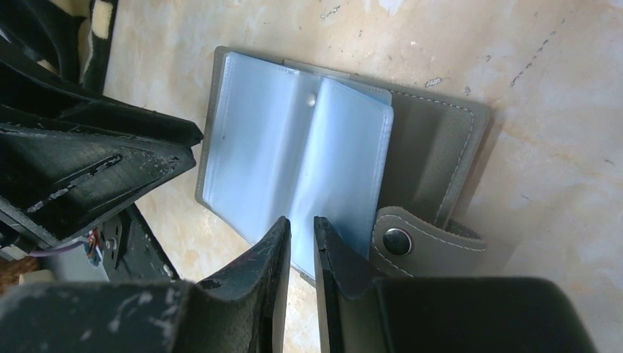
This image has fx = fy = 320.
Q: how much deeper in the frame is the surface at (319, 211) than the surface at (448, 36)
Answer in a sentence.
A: Relative to the camera, the surface at (319, 211) is deeper than the surface at (448, 36) by 3.4 cm.
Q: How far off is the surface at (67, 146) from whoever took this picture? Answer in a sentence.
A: In camera coordinates, the surface at (67, 146) has a depth of 14.9 cm.
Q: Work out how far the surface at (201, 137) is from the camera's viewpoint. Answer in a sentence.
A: Seen from the camera, the surface at (201, 137) lies at a depth of 19.6 cm.
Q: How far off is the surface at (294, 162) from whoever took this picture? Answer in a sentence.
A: The estimated depth of the surface at (294, 162) from the camera is 15.8 cm.
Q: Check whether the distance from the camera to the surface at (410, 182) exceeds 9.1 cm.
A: Yes
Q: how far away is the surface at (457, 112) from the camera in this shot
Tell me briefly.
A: The surface at (457, 112) sits 11.4 cm from the camera.
